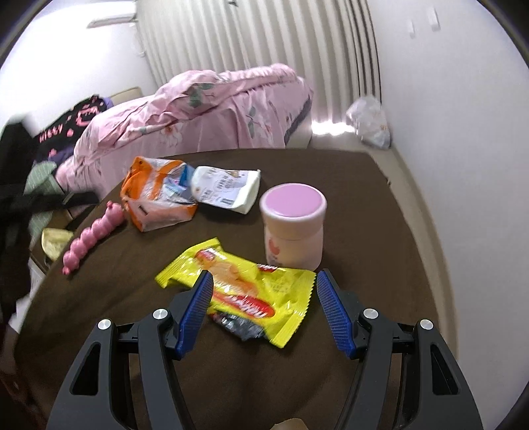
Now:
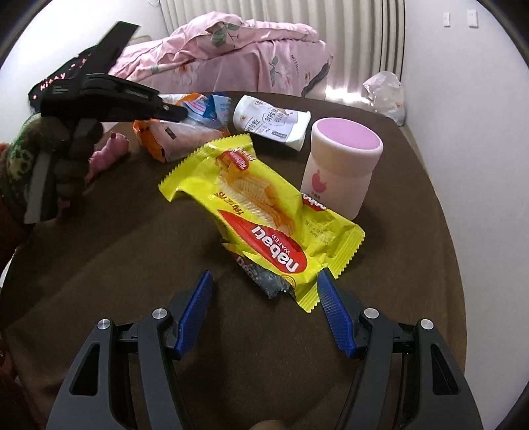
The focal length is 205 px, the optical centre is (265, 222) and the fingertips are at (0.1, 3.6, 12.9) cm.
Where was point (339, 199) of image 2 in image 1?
[294, 257]
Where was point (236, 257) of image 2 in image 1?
[212, 316]
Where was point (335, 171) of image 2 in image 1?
[284, 238]
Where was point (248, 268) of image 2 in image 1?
[222, 320]
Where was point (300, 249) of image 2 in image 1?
[267, 304]
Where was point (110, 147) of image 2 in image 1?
[108, 216]
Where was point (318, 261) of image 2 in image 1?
[285, 309]
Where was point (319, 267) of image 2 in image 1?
[286, 312]
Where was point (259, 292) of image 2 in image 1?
[231, 337]
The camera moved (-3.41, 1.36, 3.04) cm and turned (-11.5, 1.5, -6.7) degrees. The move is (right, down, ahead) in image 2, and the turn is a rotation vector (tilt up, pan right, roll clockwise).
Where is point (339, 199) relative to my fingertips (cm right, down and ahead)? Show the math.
In image 1: (294, 257)
Lens distortion: small
Corrected for the turn = (294, 257) rotated by (11.5, -1.5, 6.7) degrees = (286, 218)
Shift in x = 286 - 339 = -53 px
Pixels from centre = 286 - 265 = 21 px
Depth = (focal length · move right - pixels from centre · move ahead) / shift = (205 · (-3.41) - 21 · 3.04) / (-53) = (-699.05 - 63.84) / (-53) = -762.89 / (-53) = 14.4 cm
Right of the camera ≈ 5.5 cm
Down from the camera ≈ -1.6 cm
From the fingertips = (right, down, depth) - fingertips = (5.5, -1.6, 14.4) - (0.1, 3.6, 12.9) = (5.4, -5.2, 1.5) cm
Between the fingers? no
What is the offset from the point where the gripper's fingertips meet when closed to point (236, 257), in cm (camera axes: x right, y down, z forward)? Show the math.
In image 1: (212, 316)
Lens distortion: too large to triangulate
Depth ≈ 12.2 cm
Right of the camera = (x - centre x) · depth / focal length = (236 - 265) · 12.2 / 205 = -1.7 cm
Down from the camera = (y - centre y) · depth / focal length = (257 - 222) · 12.2 / 205 = 2.1 cm
From the fingertips = (right, down, depth) - fingertips = (-1.7, 2.1, 12.2) - (0.1, 3.6, 12.9) = (-1.8, -1.5, -0.7) cm
Between the fingers? maybe
